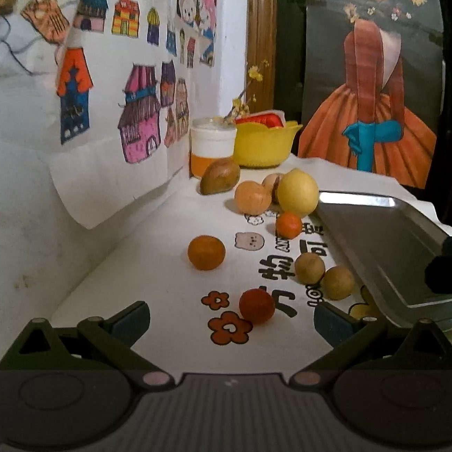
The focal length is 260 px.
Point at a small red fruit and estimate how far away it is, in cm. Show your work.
Position in the image: (257, 306)
Endpoints: (242, 318), (270, 294)
Size in the image = sqrt((270 - 242)**2 + (318 - 294)**2) = 37 px
Actual size ~ 2.5 cm
Depth = focal length * actual size / size in the image = 260 * 2.5 / 37 = 17.6 cm
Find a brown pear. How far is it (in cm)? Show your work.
Position in the image: (219, 176)
Endpoints: (201, 179), (240, 172)
Size in the image = sqrt((240 - 201)**2 + (179 - 172)**2) = 40 px
Actual size ~ 6.3 cm
Depth = focal length * actual size / size in the image = 260 * 6.3 / 40 = 41.0 cm
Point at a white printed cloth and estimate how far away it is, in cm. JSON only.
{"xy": [167, 289], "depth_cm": 20.3}
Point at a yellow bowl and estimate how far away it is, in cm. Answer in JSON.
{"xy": [264, 146], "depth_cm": 48.9}
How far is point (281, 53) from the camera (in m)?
0.70
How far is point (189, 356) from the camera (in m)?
0.15
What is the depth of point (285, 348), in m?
0.16
